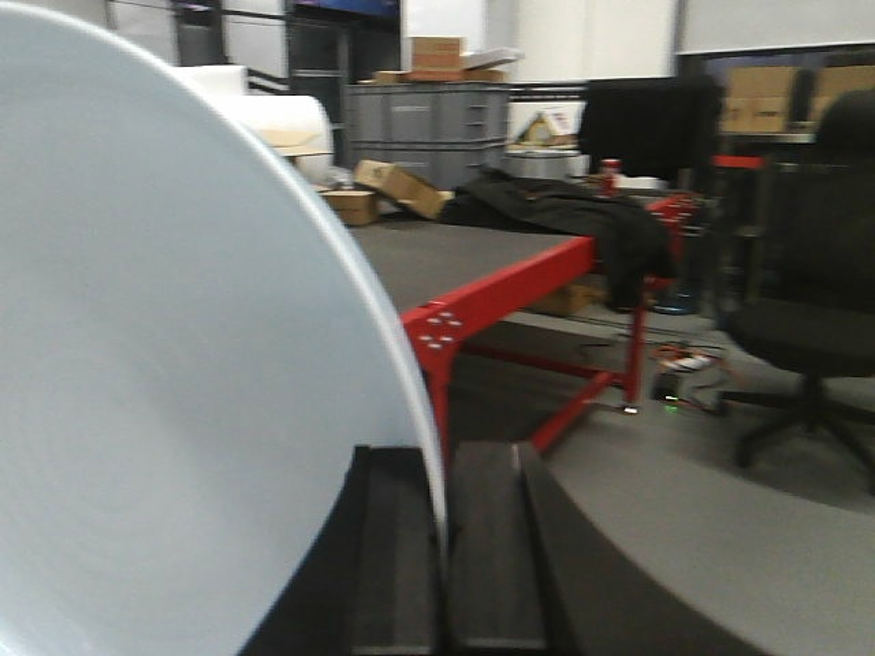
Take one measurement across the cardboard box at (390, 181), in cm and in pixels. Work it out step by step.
Physical size ≈ 30.6 cm
Endpoints: (359, 165), (442, 207)
Apparent size = sqrt((442 - 359)^2 + (207 - 165)^2) = 93 px
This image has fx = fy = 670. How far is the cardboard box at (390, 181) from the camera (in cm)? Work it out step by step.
Distance = focal length * physical size / apparent size = 670 * 30.6 / 93 = 220.5 cm
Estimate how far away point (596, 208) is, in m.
1.987
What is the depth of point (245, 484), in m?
0.142
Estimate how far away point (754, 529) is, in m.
1.861
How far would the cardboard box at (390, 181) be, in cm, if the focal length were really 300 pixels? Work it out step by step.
Distance = focal length * physical size / apparent size = 300 * 30.6 / 93 = 98.7 cm
